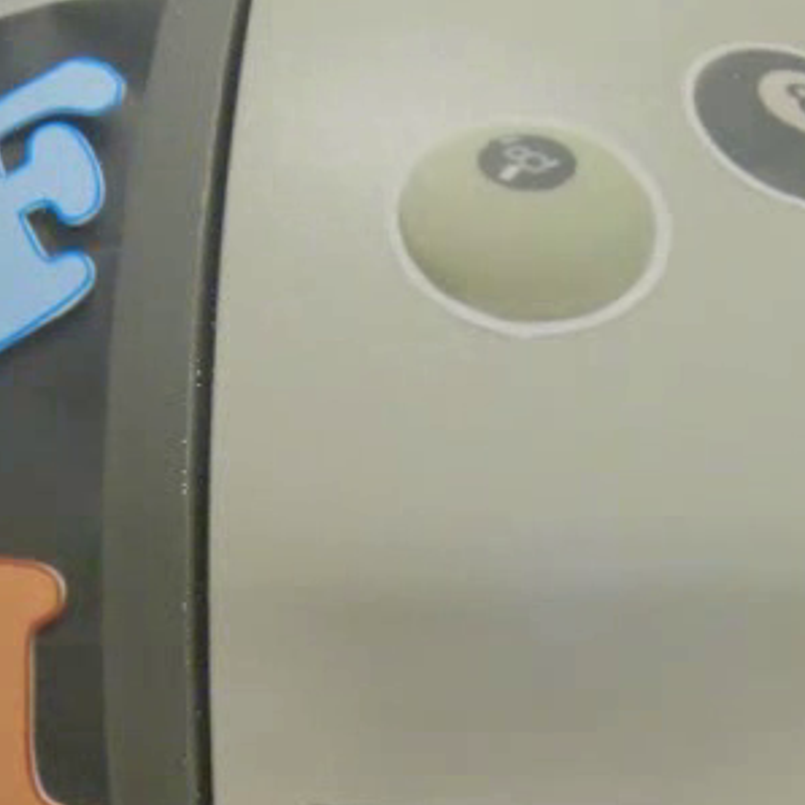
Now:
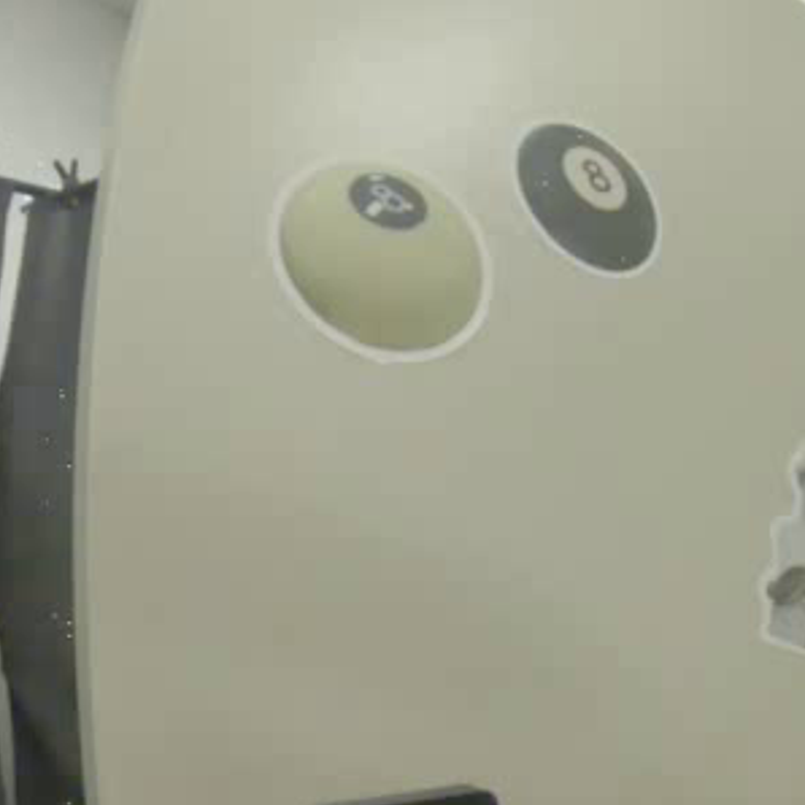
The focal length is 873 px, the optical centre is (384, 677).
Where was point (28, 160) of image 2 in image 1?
out of view
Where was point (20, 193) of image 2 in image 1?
out of view
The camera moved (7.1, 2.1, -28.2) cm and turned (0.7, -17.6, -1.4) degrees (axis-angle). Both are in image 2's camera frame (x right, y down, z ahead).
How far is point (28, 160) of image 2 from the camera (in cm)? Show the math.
Same point in image 1: out of view, so can't triangulate
Estimated depth ≈ 101.3 cm
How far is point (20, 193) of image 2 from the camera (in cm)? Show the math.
Same point in image 1: out of view, so can't triangulate
Estimated depth ≈ 101.4 cm
